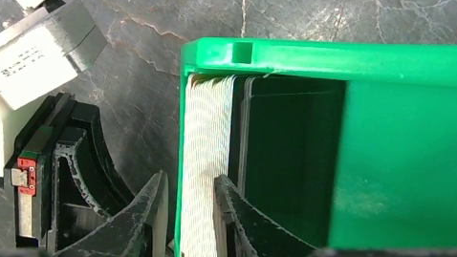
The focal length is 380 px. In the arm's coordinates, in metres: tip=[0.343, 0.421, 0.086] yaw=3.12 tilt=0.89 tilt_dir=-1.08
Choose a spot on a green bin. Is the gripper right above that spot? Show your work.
Green bin: at (420, 159)
Where the gripper would land: (189, 181)
Error right in the image ~ 0.080 m
Error up in the image ~ 0.007 m
Image right, in the arm's axes = (cos(yaw), sin(yaw)) = (cos(3.12), sin(3.12)) = (-1.000, 0.022)
Image up, in the arm's axes = (-sin(yaw), cos(yaw)) = (-0.022, -1.000)
Move = error right * image right + error up * image up = 0.080 * (-1.000, 0.022) + 0.007 * (-0.022, -1.000) = (-0.080, -0.005) m
New position = tip + move = (0.343, 0.421) + (-0.080, -0.005) = (0.263, 0.416) m
Length of the move = sqrt((-0.080)**2 + (-0.005)**2) = 0.080 m
Lined up (within 0.02 m)? 0.080 >= 0.02, so no
